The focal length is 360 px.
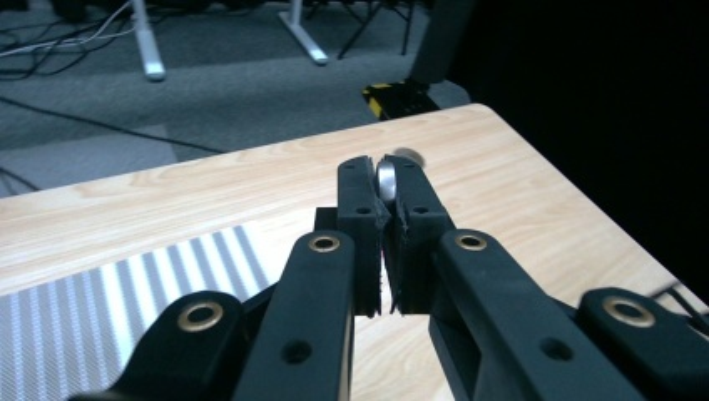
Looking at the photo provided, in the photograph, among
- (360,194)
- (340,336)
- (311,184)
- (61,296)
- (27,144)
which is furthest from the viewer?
(27,144)

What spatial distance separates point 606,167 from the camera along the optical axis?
108.6 cm

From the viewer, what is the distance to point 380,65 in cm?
205.5

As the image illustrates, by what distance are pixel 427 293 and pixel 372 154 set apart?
0.446 meters

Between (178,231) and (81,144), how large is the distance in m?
1.196

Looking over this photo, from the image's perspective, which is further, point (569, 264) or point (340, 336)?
point (569, 264)

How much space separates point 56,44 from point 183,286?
181.5 centimetres

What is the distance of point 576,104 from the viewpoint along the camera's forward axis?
1158mm

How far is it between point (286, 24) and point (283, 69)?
44.7 centimetres

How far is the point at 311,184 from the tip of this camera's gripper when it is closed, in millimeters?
362

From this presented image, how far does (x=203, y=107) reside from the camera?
151.4 centimetres

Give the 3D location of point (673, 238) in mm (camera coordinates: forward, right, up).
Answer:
(949, 838, -98)

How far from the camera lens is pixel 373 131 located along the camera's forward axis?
1.844 feet

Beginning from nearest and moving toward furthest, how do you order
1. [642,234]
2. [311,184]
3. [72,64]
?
[311,184]
[642,234]
[72,64]

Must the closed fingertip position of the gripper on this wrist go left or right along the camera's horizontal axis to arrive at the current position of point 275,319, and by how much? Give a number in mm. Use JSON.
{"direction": "left", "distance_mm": 17}

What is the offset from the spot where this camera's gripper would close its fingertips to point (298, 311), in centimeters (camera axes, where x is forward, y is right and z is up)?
(-4.9, -1.4, -2.3)

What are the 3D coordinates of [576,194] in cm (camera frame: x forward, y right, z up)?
(57.6, 35.3, 1.0)

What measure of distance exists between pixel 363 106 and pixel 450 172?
129.8cm

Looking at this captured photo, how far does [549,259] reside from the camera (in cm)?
47.6

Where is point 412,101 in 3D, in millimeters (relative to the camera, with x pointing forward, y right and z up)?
(1725, 272, 475)

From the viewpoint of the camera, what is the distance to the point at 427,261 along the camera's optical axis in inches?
3.44

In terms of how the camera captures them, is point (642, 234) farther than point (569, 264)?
Yes

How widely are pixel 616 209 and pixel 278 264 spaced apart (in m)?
1.104

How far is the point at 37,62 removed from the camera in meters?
1.464

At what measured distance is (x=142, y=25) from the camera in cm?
167.5

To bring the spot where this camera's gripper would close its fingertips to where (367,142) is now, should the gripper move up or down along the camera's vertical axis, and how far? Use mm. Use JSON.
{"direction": "up", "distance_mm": 82}

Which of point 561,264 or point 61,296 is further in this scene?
point 561,264
